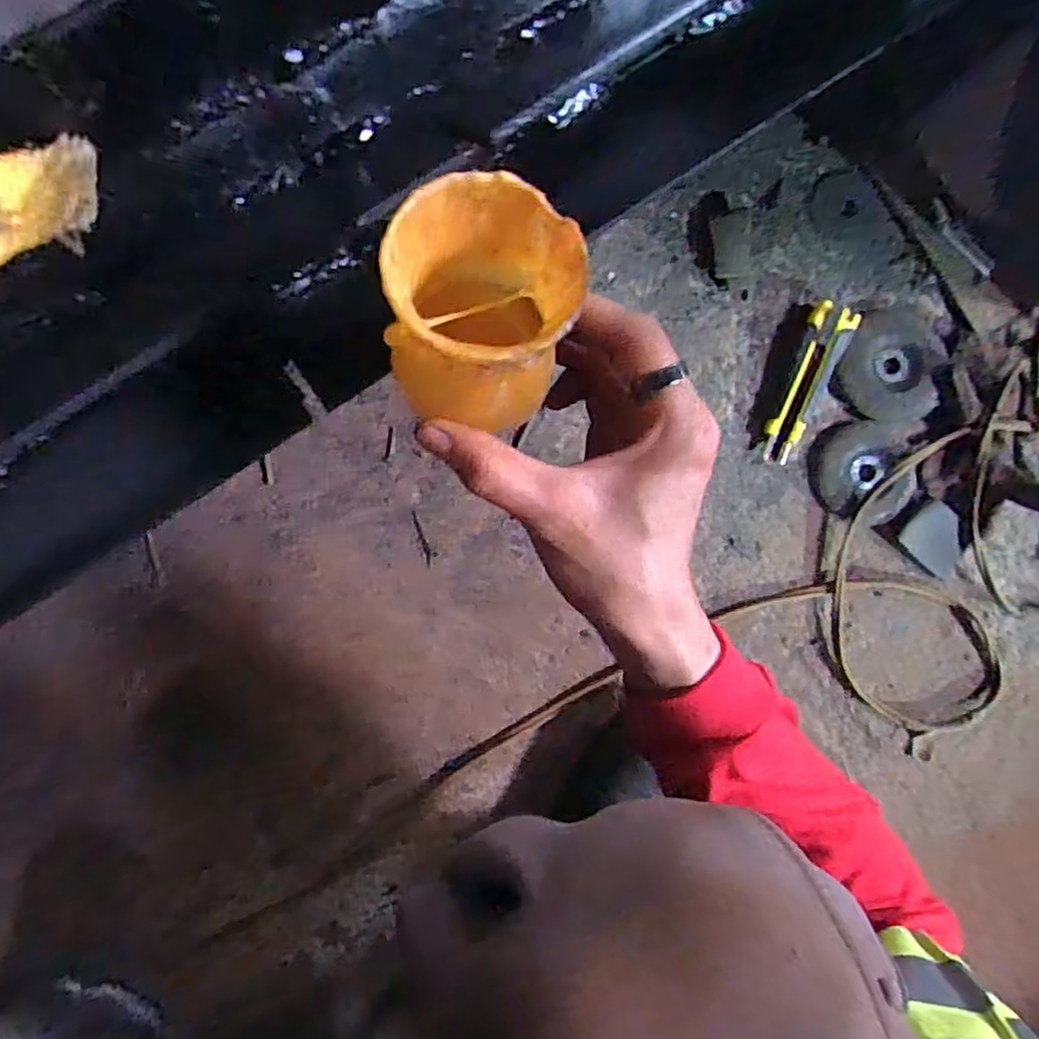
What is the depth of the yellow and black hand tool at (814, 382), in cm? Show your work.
Edge pixels: (843, 304), (764, 461)
Physical size parallel to the image plane ≈ 14.4 cm
Apparent size = √((843 - 764)² + (461 - 304)²) = 176 px
Focal length ≈ 690 px
Depth = focal length × physical size / apparent size = 690 × 14.4 / 176 = 56.5 cm
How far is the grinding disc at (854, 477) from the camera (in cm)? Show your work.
Edge pixels: (807, 472), (915, 473)
Physical size parallel to the image plane ≈ 9.0 cm
Apparent size = √((915 - 807)² + (473 - 472)²) = 108 px
Depth = focal length × physical size / apparent size = 690 × 9.0 / 108 = 57.5 cm
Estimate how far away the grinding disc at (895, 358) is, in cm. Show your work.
Edge pixels: (888, 307), (888, 424)
Physical size parallel to the image plane ≈ 9.6 cm
Apparent size = 424 - 307 = 117 px
Depth = focal length × physical size / apparent size = 690 × 9.6 / 117 = 56.6 cm
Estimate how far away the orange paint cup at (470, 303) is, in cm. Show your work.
Edge pixels: (493, 171), (493, 435)
Physical size parallel to the image plane ≈ 8.2 cm
Apparent size = 435 - 171 = 264 px
Depth = focal length × physical size / apparent size = 690 × 8.2 / 264 = 21.4 cm
